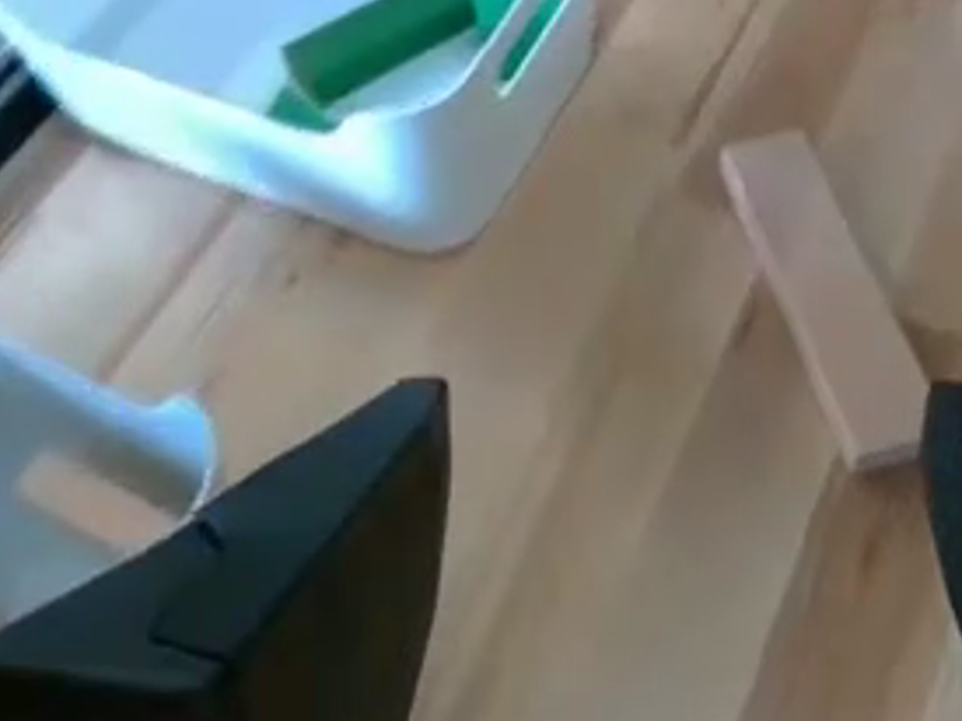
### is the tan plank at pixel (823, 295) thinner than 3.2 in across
yes

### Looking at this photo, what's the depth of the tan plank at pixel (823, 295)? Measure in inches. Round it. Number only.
14

